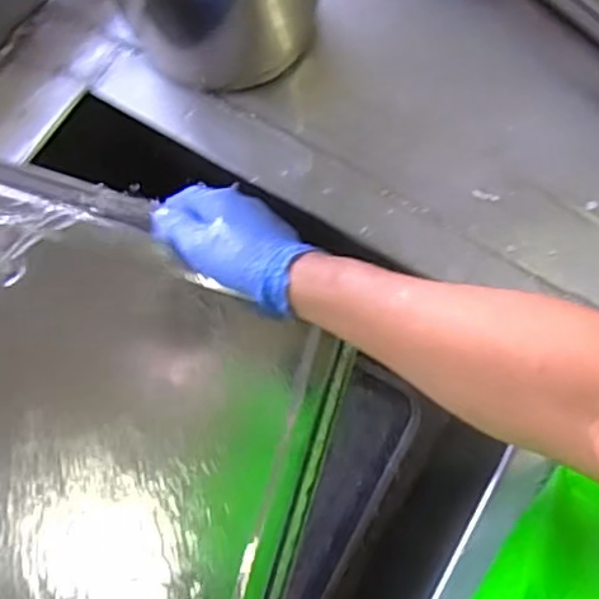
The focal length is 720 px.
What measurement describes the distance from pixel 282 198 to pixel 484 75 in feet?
0.721

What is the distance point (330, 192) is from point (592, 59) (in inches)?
11.18

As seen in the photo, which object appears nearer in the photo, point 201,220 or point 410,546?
point 201,220

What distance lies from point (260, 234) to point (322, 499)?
48.6 cm

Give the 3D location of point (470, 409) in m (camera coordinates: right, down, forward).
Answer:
(0.099, 0.063, 0.418)

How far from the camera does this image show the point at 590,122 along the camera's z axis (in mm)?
618

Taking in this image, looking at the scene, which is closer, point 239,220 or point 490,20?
point 239,220

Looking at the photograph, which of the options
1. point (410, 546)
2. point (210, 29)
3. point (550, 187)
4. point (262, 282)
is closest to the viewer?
point (262, 282)

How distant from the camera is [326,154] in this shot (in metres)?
0.618

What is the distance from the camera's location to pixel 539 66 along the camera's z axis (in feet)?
2.086

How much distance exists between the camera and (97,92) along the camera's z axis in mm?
628

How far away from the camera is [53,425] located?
54.0cm

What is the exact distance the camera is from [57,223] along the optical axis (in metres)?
0.531

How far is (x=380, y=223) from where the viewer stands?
0.605 m

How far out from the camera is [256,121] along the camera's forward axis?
627 mm

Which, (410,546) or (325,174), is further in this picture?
(410,546)

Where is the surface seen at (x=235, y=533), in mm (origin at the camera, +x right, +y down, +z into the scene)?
(-47, 173, 561)

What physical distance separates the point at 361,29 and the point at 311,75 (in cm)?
6.6

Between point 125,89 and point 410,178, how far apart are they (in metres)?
0.264

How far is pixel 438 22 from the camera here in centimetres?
64.9

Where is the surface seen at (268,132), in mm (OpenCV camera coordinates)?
(-27, -148, 624)

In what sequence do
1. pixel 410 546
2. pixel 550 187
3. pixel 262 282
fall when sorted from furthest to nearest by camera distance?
1. pixel 410 546
2. pixel 550 187
3. pixel 262 282

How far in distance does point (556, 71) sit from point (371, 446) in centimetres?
49.5
